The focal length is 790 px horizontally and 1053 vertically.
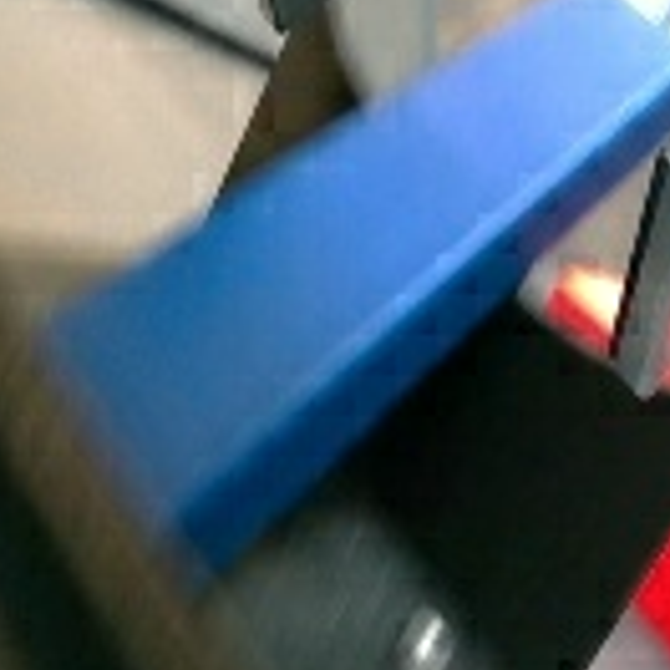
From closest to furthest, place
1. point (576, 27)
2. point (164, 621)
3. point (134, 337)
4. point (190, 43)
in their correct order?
point (164, 621) < point (134, 337) < point (576, 27) < point (190, 43)

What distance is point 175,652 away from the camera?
0.076m

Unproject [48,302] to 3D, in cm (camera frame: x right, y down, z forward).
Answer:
(-5.4, -0.5, 15.6)

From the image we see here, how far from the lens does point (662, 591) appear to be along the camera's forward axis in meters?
0.237

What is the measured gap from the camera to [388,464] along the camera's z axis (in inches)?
6.79

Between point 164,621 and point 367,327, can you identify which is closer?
point 164,621

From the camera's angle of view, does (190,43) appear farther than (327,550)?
Yes

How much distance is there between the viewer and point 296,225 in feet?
0.421

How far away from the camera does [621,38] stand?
6.70 inches

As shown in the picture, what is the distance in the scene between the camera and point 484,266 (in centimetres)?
13.6

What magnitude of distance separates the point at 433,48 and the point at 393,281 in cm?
53.9

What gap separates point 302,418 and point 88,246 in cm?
10.4

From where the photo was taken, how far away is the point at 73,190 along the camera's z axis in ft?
0.697

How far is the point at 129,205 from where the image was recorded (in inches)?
8.89

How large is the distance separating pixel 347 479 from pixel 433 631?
0.040 metres

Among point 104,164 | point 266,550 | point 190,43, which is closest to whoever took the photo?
point 266,550

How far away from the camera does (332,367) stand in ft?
0.378

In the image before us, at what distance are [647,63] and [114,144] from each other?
159mm

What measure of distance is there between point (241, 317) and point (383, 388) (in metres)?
0.025

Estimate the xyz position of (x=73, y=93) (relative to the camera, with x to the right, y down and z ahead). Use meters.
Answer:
(-0.082, -0.057, 0.257)

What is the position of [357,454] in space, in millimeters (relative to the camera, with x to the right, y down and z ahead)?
(5, 20, 176)

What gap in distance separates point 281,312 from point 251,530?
0.024 meters

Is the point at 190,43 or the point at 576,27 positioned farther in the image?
the point at 190,43
